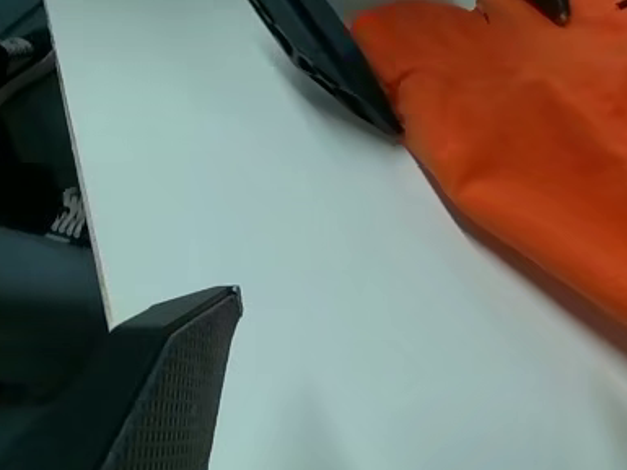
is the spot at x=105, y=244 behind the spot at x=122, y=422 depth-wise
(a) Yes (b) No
(a) Yes
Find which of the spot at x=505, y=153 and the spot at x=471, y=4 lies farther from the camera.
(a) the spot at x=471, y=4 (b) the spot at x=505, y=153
(a) the spot at x=471, y=4
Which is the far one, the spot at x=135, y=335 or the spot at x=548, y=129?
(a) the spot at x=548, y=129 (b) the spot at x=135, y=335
(a) the spot at x=548, y=129
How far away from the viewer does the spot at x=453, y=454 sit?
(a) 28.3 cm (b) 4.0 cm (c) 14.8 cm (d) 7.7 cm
(c) 14.8 cm
